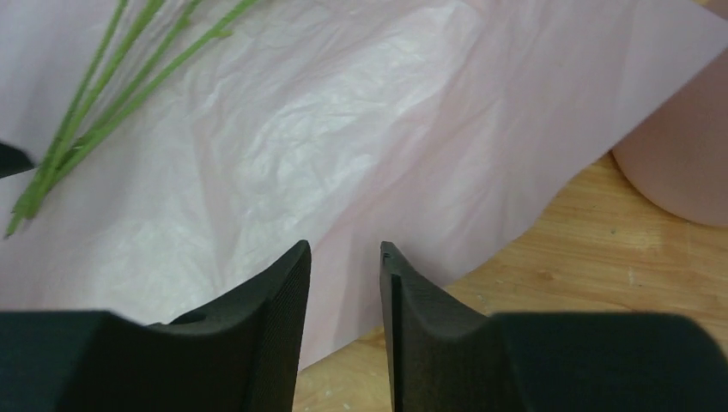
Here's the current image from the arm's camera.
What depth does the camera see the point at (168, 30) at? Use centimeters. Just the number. 30.3
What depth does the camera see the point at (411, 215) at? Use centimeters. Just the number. 24.7
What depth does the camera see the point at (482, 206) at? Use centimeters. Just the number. 24.3
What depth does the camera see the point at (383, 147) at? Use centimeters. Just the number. 26.1
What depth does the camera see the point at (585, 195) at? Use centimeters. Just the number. 24.1
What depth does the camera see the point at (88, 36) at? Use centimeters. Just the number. 31.1
